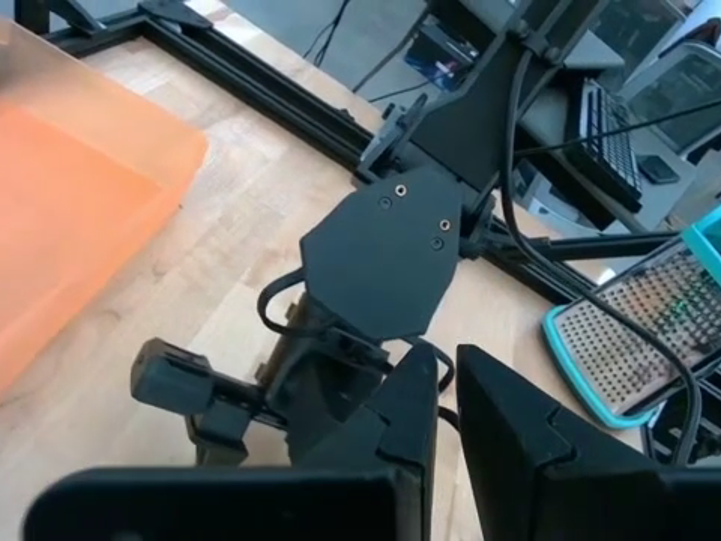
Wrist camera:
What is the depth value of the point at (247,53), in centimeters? About 61.1 cm
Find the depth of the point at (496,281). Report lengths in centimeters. About 58.4 cm
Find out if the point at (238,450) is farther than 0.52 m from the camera No
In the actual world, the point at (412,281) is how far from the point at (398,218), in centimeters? About 2.7 cm
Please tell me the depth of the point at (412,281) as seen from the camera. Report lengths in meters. About 0.200 m
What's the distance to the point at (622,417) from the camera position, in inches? About 19.4 in
